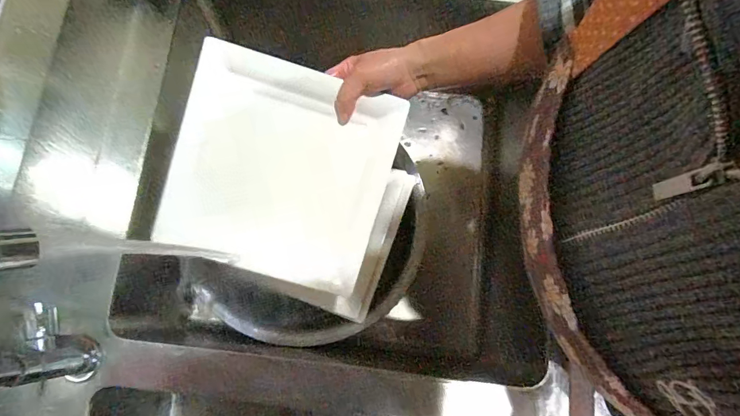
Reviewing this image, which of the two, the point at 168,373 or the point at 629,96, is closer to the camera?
the point at 629,96

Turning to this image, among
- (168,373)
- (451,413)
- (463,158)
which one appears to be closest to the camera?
(451,413)

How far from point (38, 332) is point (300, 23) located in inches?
19.83

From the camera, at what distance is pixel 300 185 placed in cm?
51.9

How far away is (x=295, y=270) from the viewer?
0.505m

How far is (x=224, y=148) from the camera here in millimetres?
492

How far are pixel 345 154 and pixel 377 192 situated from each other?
0.199 feet

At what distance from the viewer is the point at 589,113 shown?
239 millimetres

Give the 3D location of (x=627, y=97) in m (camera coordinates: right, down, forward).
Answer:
(0.128, -0.055, 0.218)

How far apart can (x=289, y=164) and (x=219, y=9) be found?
271mm

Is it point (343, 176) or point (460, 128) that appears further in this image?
point (460, 128)

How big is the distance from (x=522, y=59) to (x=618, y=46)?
0.762ft

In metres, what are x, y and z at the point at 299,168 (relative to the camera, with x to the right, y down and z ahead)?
(-0.088, -0.049, 0.516)

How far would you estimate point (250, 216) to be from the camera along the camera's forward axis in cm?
50.6

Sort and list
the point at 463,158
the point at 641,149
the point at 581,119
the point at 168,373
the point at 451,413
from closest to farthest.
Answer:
the point at 641,149
the point at 581,119
the point at 451,413
the point at 168,373
the point at 463,158

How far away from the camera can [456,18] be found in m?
0.626

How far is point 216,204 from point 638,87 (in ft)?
1.395

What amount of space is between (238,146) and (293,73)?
0.108m

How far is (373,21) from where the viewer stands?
0.628 m

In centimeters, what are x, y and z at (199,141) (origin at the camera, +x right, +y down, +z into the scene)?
(-20.0, -7.7, 48.3)

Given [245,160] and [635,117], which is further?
[245,160]

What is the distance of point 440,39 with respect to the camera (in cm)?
46.5

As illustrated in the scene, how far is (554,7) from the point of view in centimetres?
41.1
